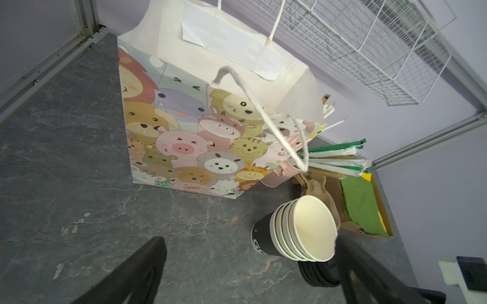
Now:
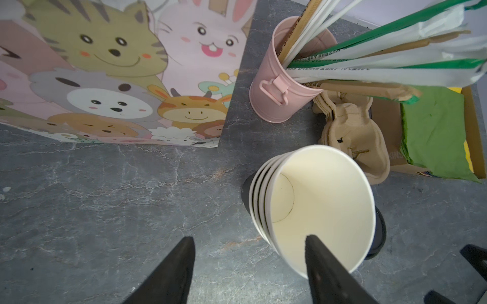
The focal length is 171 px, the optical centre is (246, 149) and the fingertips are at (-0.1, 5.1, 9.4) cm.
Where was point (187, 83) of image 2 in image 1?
[262, 162]
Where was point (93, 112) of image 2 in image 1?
[207, 168]
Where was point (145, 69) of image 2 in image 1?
[253, 155]
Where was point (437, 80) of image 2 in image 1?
[350, 173]
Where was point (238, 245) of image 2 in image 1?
[248, 277]
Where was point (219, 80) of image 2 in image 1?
[275, 162]
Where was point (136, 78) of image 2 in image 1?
[246, 158]
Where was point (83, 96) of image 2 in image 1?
[215, 161]
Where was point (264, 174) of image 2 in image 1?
[283, 210]
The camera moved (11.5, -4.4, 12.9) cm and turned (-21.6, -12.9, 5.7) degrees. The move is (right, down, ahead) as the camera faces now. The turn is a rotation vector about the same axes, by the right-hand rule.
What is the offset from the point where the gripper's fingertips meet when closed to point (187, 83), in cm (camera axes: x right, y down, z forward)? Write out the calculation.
Same point in image 1: (262, 162)
Lens distortion: small
With the camera's turn undone = (262, 162) rotated by (21.6, 12.9, -5.7) degrees = (302, 91)
Parallax in x = 302 - 187 = 115 px
Pixels from centre = 302 - 246 = 56 px
Depth = (focal length * move right - pixels from centre * move ahead) / parallax = (171 * 11.5 - 56 * 12.9) / 115 = (1966.5 - 722.4) / 115 = 1244.1 / 115 = 10.8 cm
Right of the camera: about -3.8 cm
Down from the camera: about -4.0 cm
Offset = (right, down, depth) - fingertips = (-3.8, -4.0, 10.8) - (-0.1, 5.1, 9.4) = (-3.7, -9.1, 1.4) cm
Between the fingers? no
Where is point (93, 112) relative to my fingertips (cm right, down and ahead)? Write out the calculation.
Same point in image 1: (207, 168)
Lens distortion: small
With the camera's turn undone = (207, 168) rotated by (21.6, 12.9, -5.7) degrees = (245, 104)
Parallax in x = 245 - 93 = 152 px
Pixels from centre = 245 - 246 = -1 px
Depth = (focal length * move right - pixels from centre * move ahead) / parallax = (171 * 11.5 - (-1) * 12.9) / 152 = (1966.5 - (-12.9)) / 152 = 1979.4 / 152 = 13.0 cm
Right of the camera = (x - centre x) * depth / focal length = (93 - 246) * 13.0 / 171 = -11.6 cm
Down from the camera = (y - centre y) * depth / focal length = (112 - 149) * 13.0 / 171 = -2.8 cm
Offset = (right, down, depth) - fingertips = (-11.6, -2.8, 13.0) - (-0.1, 5.1, 9.4) = (-11.5, -7.9, 3.6) cm
Between the fingers? no
